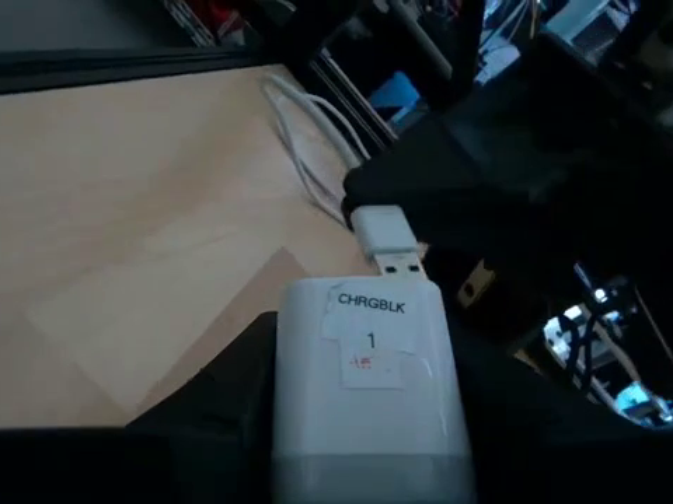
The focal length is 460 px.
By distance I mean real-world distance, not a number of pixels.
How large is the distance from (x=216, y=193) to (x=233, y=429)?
17.7 cm

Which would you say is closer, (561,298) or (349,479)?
(349,479)

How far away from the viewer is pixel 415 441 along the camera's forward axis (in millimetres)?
68

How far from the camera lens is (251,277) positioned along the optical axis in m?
0.21

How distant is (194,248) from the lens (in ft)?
0.62

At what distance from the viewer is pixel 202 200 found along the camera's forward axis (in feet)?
0.70

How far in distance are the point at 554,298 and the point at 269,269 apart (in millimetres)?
125

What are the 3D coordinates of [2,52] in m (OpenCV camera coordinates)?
(-0.132, -0.079, 0.170)

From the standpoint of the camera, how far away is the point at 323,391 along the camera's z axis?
2.83 inches

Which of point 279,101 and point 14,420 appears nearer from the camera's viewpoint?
point 14,420

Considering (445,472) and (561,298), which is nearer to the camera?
(445,472)

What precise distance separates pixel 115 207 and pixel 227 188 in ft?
0.24

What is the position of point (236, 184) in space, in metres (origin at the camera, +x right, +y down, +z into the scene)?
(-0.055, -0.037, 0.244)

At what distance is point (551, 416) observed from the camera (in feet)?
0.21

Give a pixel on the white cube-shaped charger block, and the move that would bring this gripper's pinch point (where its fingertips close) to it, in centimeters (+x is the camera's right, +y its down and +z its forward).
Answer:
(368, 378), offset (0.1, 0.1, -3.6)

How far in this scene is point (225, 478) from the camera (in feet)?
0.20

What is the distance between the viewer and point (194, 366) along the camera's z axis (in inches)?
6.13

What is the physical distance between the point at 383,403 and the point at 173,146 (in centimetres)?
18.9
